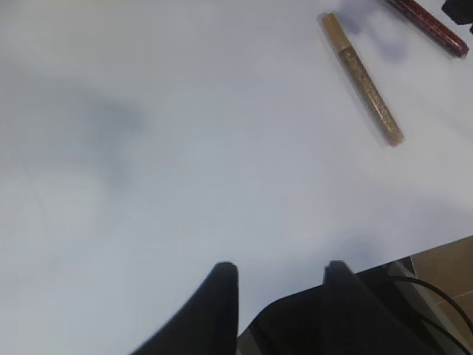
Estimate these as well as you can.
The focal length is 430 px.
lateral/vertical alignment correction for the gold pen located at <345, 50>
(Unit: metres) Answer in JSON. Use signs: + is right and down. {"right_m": 0.057, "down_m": -0.041}
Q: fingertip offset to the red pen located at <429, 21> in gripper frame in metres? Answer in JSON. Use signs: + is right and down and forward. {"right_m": 0.134, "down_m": -0.063, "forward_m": 0.316}
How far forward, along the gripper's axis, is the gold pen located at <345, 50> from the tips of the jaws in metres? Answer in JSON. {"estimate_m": 0.291}
